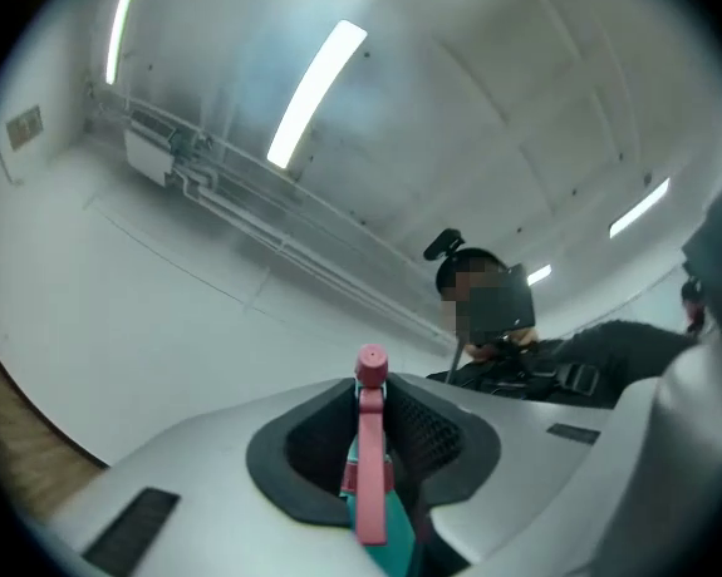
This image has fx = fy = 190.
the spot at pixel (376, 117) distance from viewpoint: 1838 mm.
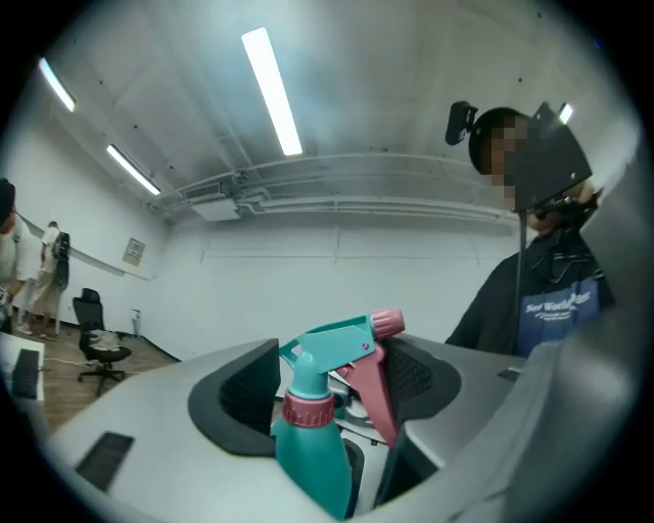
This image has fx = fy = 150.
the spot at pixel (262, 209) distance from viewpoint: 2600 mm.
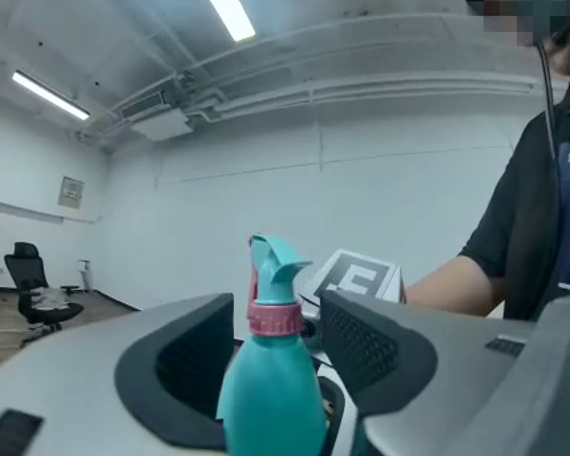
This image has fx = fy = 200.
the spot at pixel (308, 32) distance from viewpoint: 1890 mm.
